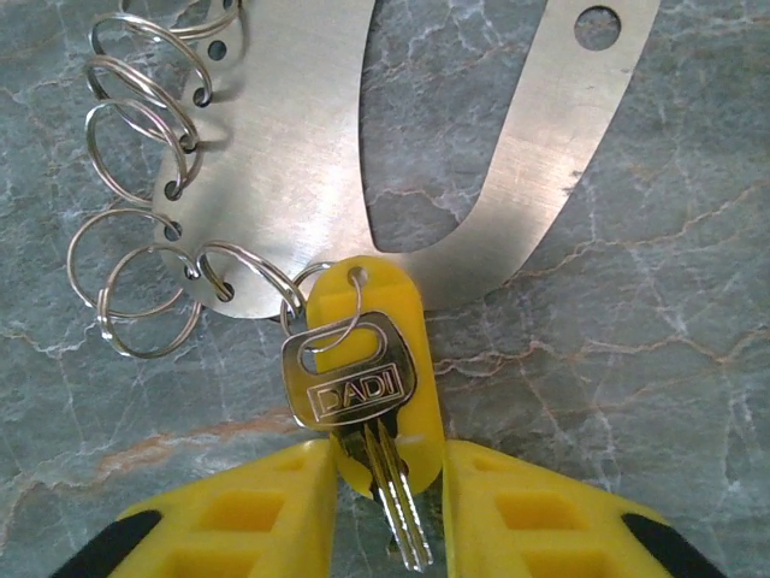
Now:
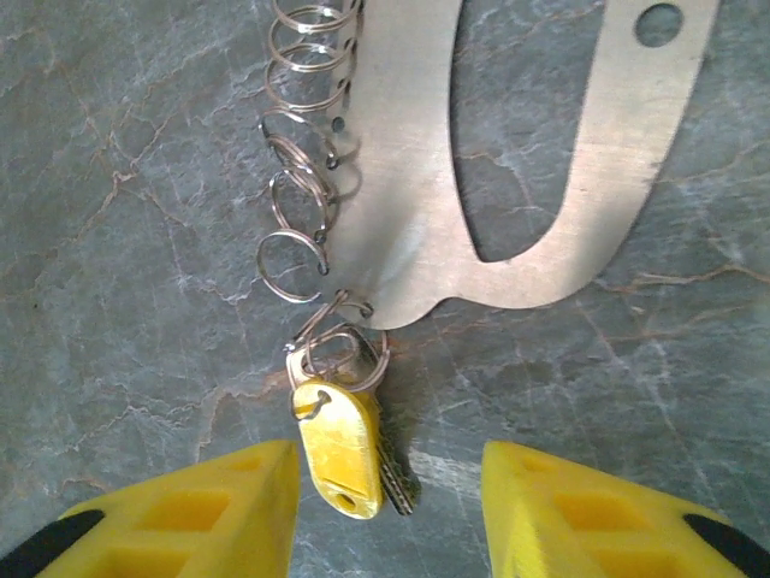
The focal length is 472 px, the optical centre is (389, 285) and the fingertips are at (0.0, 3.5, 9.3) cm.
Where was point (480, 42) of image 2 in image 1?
[421, 60]
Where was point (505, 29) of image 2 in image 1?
[451, 51]
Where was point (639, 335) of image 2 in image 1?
[585, 407]
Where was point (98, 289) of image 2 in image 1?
out of view
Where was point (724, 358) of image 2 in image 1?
[667, 432]
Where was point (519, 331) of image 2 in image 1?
[453, 403]
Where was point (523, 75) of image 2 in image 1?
[470, 107]
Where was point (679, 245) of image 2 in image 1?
[628, 312]
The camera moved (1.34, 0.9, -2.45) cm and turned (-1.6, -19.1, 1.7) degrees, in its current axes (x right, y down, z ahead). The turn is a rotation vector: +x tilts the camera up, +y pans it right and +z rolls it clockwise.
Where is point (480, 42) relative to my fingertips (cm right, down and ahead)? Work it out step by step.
In image 1: (421, 60)
Lens distortion: small
Corrected for the turn = (421, 60) rotated by (1.6, 19.1, -1.7) degrees = (583, 21)
Shift in x = 583 - 480 = 103 px
Pixels from centre = 583 - 389 = 194 px
Depth = (focal length * move right - pixels from centre * move ahead) / shift = (472 * 1.34 - 194 * (-2.45)) / 103 = (632.48 - (-475.3)) / 103 = 1107.78 / 103 = 10.8 cm
Right of the camera = (x - centre x) * depth / focal length = (480 - 389) * 10.8 / 472 = 2.1 cm
Down from the camera = (y - centre y) * depth / focal length = (42 - 285) * 10.8 / 472 = -5.6 cm
Offset = (right, down, depth) - fingertips = (2.1, -5.6, 10.8) - (0.0, 3.5, 9.3) = (2.1, -9.1, 1.5) cm
Between the fingers? no
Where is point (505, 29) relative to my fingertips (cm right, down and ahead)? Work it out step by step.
In image 1: (451, 51)
Lens distortion: small
Corrected for the turn = (451, 51) rotated by (1.6, 19.1, -1.7) degrees = (619, 4)
Shift in x = 619 - 505 = 114 px
Pixels from centre = 619 - 389 = 230 px
Depth = (focal length * move right - pixels from centre * move ahead) / shift = (472 * 1.34 - 230 * (-2.45)) / 114 = (632.48 - (-563.5)) / 114 = 1195.98 / 114 = 10.5 cm
Right of the camera = (x - centre x) * depth / focal length = (505 - 389) * 10.5 / 472 = 2.6 cm
Down from the camera = (y - centre y) * depth / focal length = (29 - 285) * 10.5 / 472 = -5.7 cm
Offset = (right, down, depth) - fingertips = (2.6, -5.7, 10.5) - (0.0, 3.5, 9.3) = (2.6, -9.2, 1.2) cm
Between the fingers? no
